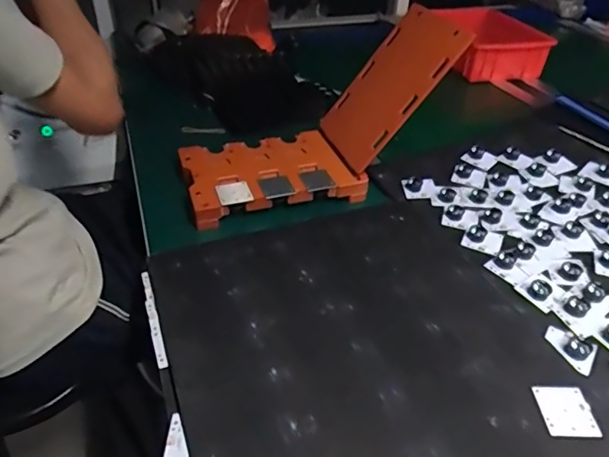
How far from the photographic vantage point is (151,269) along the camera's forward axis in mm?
564

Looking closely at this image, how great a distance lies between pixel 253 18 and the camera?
1061mm

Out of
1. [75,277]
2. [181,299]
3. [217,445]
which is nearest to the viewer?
[217,445]

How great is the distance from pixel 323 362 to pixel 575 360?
0.834ft

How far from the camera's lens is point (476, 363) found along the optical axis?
1.562 ft

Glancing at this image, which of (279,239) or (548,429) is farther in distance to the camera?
(279,239)

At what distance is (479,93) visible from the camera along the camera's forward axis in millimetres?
1097

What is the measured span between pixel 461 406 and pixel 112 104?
56.5 centimetres

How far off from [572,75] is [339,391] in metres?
1.412

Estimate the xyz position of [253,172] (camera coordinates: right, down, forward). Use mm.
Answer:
(-74, -81, 697)

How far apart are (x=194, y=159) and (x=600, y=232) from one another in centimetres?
56.8

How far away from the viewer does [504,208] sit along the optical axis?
68.2cm

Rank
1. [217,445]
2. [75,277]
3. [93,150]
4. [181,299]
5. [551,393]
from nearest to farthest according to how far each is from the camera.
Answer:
[217,445] → [551,393] → [181,299] → [75,277] → [93,150]

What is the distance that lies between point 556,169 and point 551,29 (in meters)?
1.022

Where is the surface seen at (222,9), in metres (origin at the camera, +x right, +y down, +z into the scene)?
(-0.179, -0.477, 1.054)

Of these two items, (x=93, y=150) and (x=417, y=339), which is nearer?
(x=417, y=339)

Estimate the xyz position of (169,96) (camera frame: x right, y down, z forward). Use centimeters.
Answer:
(-24.5, -23.9, 87.8)

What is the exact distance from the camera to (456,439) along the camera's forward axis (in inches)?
16.36

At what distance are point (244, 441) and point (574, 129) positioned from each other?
2.462 feet

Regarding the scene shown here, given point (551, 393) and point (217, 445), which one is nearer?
point (217, 445)

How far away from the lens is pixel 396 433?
1.370 ft

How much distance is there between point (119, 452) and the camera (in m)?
1.119

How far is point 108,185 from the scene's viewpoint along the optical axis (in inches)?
40.40
